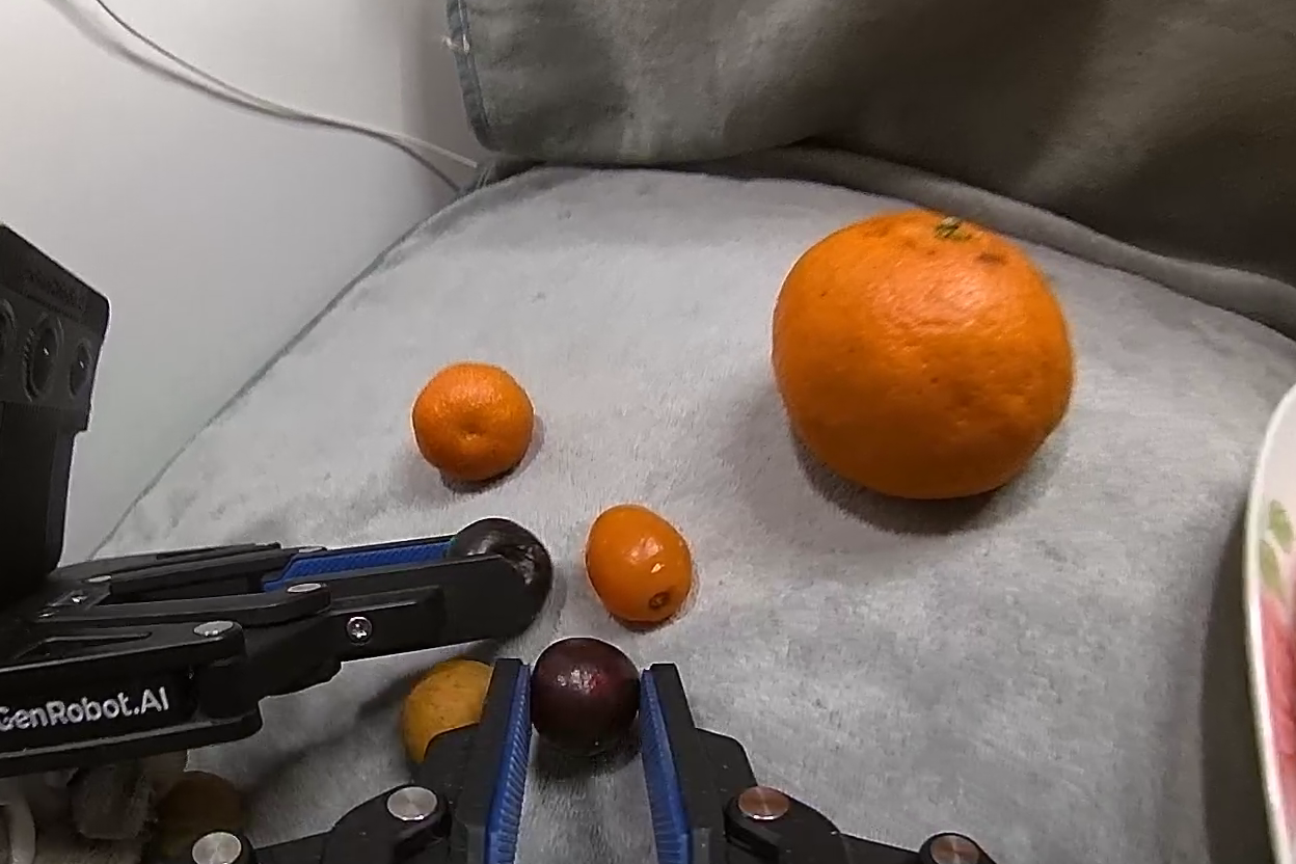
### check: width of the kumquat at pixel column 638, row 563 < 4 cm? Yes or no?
Yes.

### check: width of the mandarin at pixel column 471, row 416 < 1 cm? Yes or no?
No.

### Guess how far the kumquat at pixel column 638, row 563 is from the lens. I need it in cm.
13.7 cm.

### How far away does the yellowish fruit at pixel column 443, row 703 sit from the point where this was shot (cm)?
13.0 cm.

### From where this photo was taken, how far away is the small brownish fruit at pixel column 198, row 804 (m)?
0.139 m.

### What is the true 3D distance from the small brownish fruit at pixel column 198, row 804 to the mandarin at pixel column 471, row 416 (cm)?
13.7 cm.

